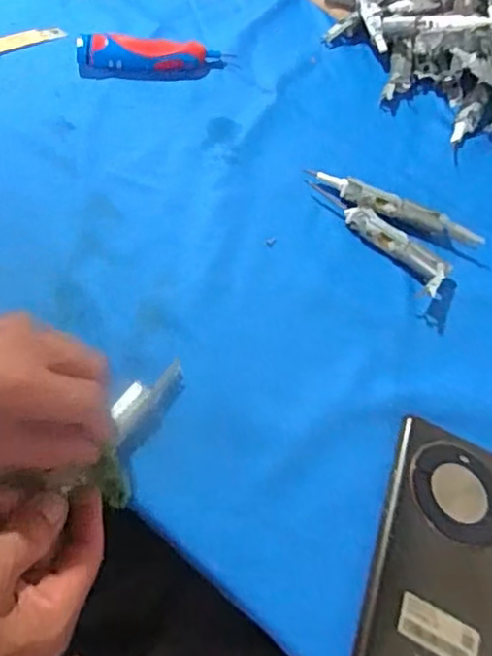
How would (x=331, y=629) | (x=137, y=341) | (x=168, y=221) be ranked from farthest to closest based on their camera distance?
1. (x=168, y=221)
2. (x=137, y=341)
3. (x=331, y=629)

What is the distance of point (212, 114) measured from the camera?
0.54 m

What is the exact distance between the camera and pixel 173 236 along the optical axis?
48.6 centimetres

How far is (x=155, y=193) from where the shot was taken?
0.50 metres

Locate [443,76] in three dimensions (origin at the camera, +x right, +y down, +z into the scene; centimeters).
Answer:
(19.4, -24.9, 59.0)

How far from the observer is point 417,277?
0.51 metres

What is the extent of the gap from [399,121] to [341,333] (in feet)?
0.76

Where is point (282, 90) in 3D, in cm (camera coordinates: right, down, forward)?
(3.9, -23.3, 56.6)

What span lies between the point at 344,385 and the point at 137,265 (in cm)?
17.1

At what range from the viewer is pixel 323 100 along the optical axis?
0.57m

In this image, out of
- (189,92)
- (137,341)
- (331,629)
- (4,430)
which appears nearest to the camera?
(4,430)

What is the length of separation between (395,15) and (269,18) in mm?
126

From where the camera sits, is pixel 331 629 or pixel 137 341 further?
pixel 137 341

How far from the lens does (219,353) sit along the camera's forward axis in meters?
0.46

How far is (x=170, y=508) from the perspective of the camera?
410 millimetres

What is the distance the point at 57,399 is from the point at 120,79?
34.4cm

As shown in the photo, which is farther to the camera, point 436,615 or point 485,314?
point 485,314

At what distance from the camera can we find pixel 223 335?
0.46m

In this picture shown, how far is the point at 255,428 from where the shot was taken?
0.44 metres

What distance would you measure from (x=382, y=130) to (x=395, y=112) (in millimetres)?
27

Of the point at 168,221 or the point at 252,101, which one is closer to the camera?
the point at 168,221

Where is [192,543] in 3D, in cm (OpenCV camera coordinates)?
(-3.7, 12.2, 40.7)

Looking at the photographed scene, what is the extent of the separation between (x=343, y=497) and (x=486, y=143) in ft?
1.15
